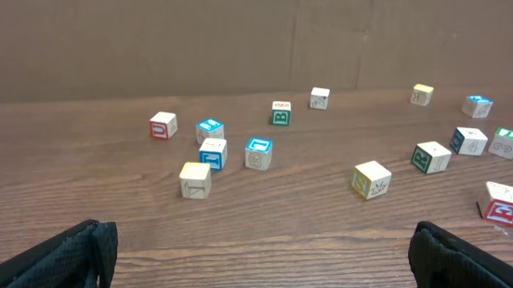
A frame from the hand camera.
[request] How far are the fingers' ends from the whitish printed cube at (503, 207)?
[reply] 0.349 metres
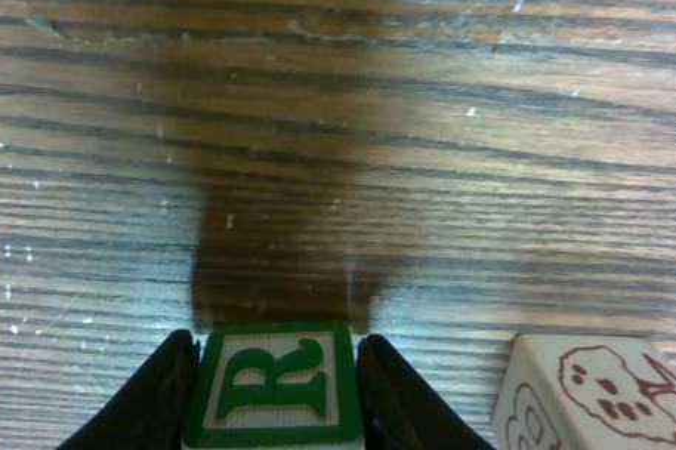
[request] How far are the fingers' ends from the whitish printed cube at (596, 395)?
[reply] 0.057 metres
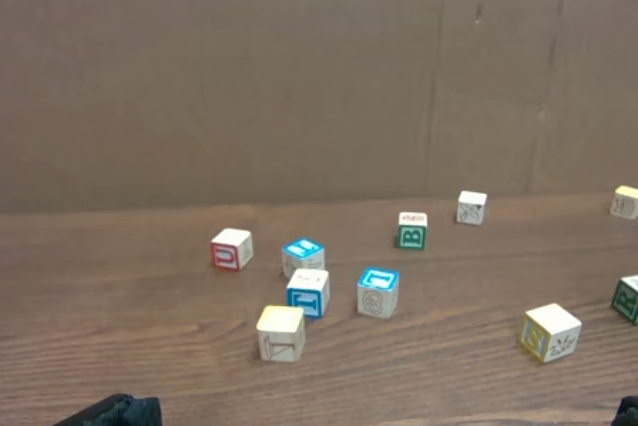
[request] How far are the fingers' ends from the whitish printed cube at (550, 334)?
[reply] 0.280 metres
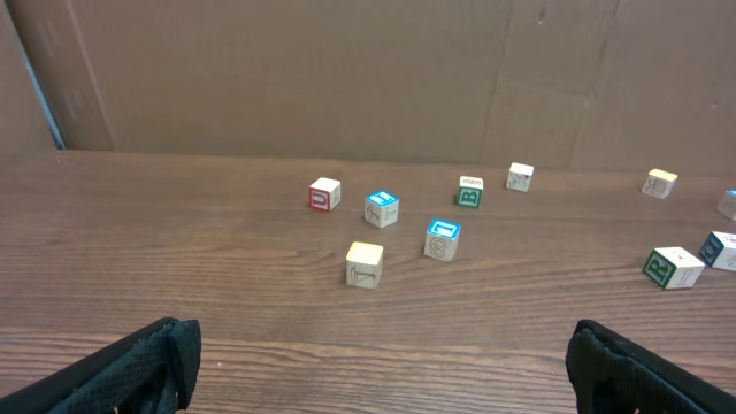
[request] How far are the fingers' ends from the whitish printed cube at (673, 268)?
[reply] 0.396 metres
